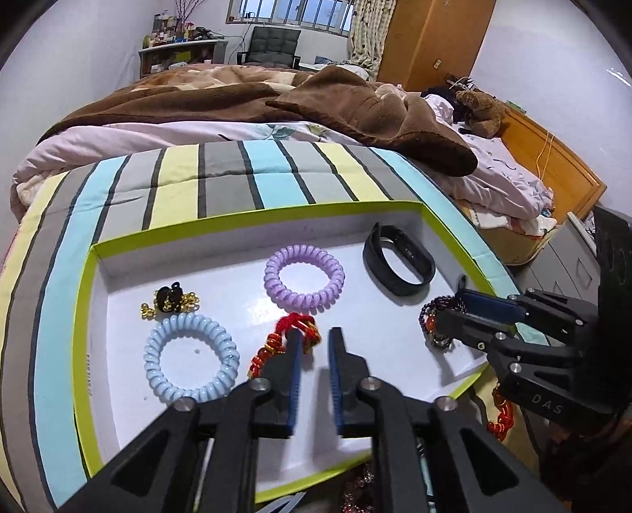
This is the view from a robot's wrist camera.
Input: The point at (293, 247) is how far from the camera?
Output: 17.8 centimeters
Input: Compute the depth of the point at (199, 336) in camera coordinates.
Output: 12.6 centimeters
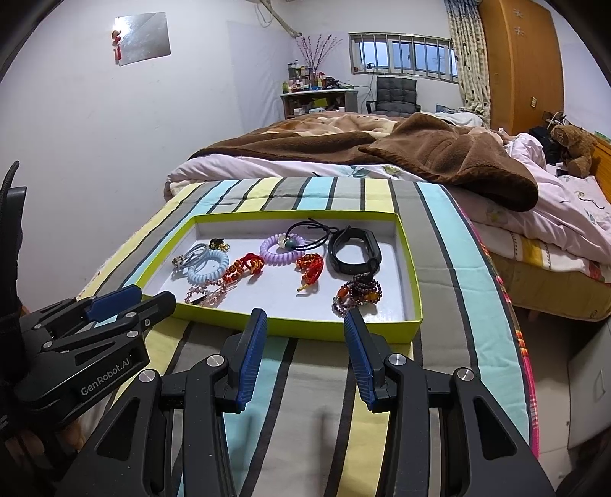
Input: The point at (205, 107) is how far from the camera?
Output: 136.3 centimeters
Input: Compute the depth of the point at (276, 335) in camera coordinates.
Output: 19.0 centimeters
